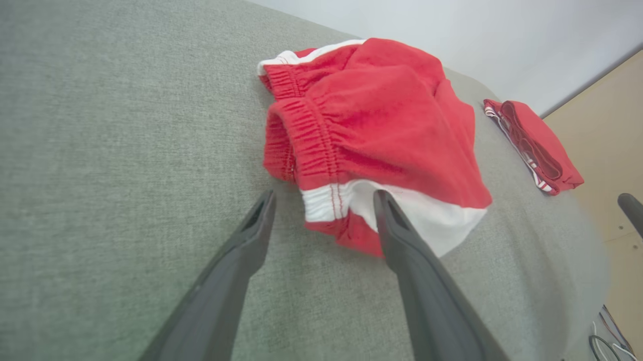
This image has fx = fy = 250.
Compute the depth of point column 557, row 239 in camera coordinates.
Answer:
30.6cm
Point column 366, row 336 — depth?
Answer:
13.8cm
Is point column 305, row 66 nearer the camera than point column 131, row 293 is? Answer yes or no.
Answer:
No
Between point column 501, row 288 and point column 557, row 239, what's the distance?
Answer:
18.0cm
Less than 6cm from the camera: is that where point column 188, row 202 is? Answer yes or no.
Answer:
No
